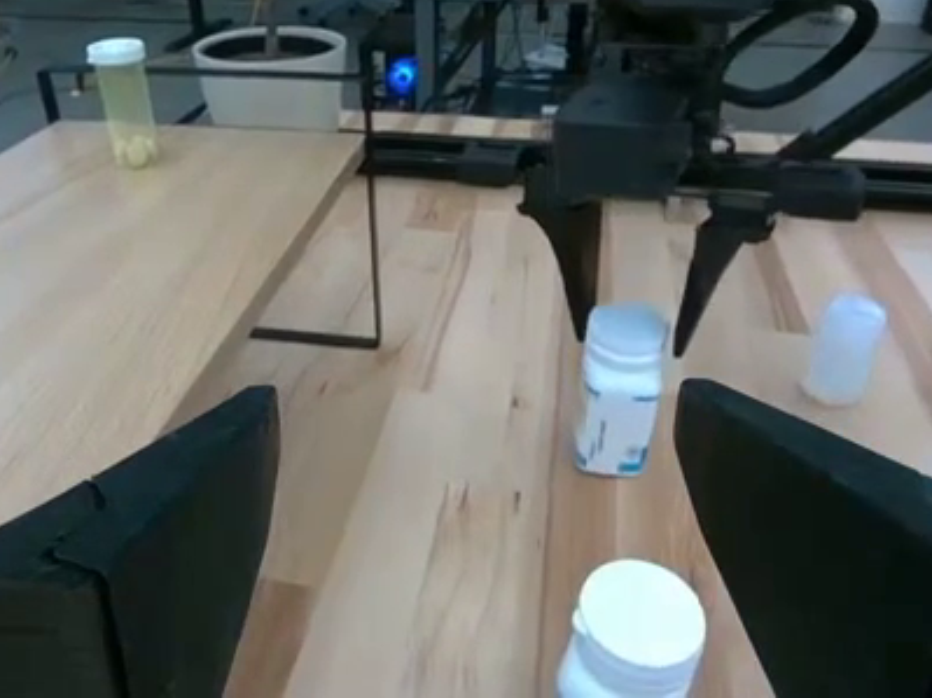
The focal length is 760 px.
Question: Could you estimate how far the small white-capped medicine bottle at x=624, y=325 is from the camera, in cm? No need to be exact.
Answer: 38

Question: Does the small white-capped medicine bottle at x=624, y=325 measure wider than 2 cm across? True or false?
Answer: True

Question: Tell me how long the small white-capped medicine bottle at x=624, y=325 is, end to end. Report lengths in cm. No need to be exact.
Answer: 9

